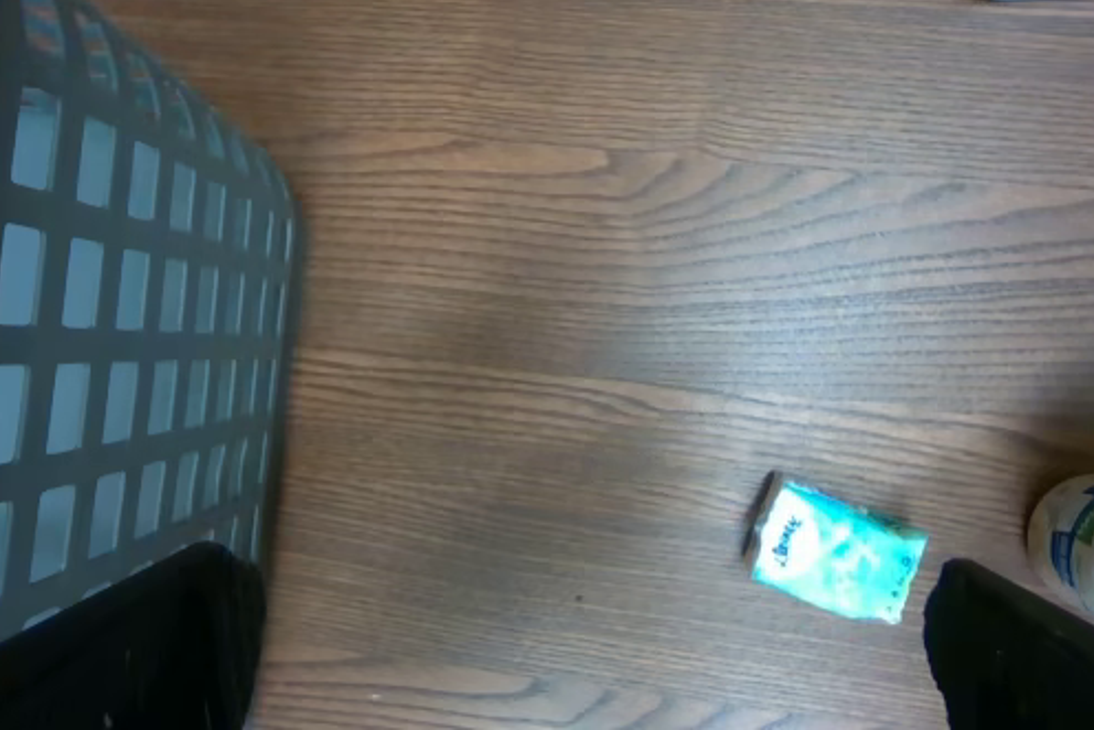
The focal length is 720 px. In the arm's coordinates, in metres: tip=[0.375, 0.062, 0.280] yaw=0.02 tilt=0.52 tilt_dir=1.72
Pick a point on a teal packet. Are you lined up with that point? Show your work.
Teal packet: at (837, 554)
Where the gripper would land: (622, 430)
Error right in the picture ≈ 0.104 m
Error up in the picture ≈ -0.055 m
Picture right, in the arm's axes = (cos(yaw), sin(yaw)) = (cos(0.02), sin(0.02)) = (1.000, 0.020)
Picture up, in the arm's axes = (-sin(yaw), cos(yaw)) = (-0.020, 1.000)
Move = error right × picture right + error up × picture up = 0.104 × (1.000, 0.020) + (-0.055) × (-0.020, 1.000) = (0.105, -0.053) m
New position = tip + move = (0.375, 0.062) + (0.105, -0.053) = (0.480, 0.009) m
Distance to move = √(0.105² + (-0.053)²) = 0.118 m
Lined up (within 0.02 m)? 0.118 ≥ 0.02, so no
